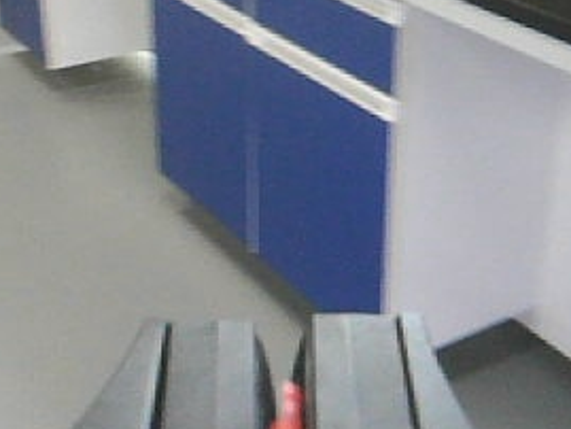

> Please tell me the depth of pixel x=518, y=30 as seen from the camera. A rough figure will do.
around 116 cm
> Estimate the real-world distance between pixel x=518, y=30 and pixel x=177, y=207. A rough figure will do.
around 120 cm
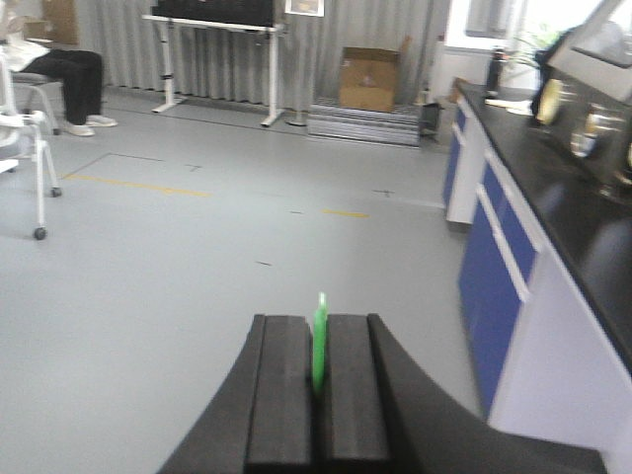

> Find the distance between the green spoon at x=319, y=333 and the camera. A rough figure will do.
around 10 cm
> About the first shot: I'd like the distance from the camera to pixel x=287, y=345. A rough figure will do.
around 182 cm
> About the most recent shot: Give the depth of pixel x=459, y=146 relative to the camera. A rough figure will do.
around 255 cm
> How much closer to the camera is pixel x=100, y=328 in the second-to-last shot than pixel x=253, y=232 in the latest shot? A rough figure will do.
65 cm
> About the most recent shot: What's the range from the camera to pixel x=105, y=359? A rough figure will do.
around 162 cm
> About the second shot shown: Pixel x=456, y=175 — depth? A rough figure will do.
around 255 cm
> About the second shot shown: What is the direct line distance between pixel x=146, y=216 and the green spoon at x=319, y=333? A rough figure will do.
around 262 cm
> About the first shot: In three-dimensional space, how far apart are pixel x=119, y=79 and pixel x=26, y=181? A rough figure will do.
around 60 cm
